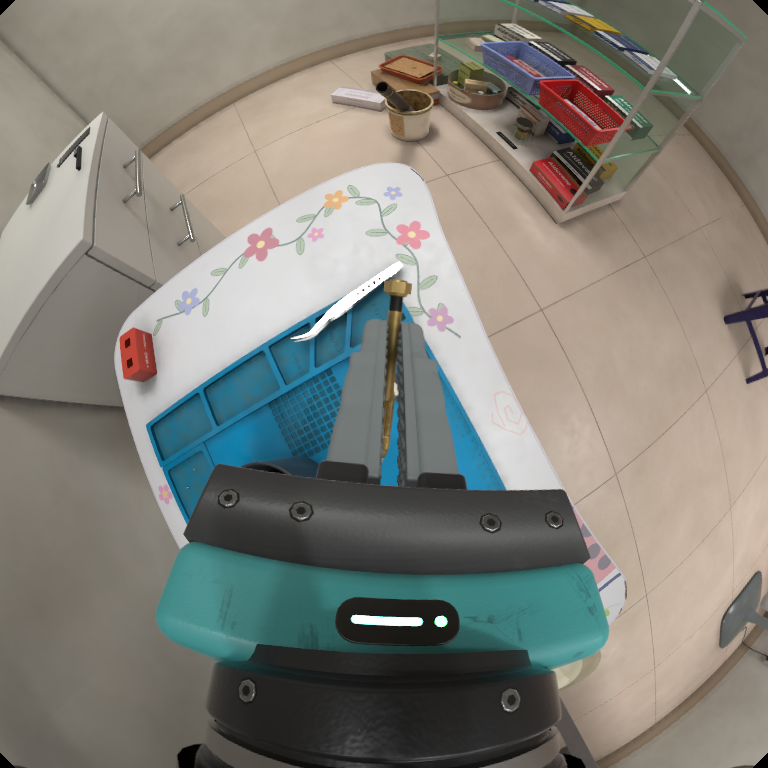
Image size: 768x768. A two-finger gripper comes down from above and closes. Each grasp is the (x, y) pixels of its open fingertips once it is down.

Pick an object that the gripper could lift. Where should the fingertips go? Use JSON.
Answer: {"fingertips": [[131, 394], [159, 322]]}

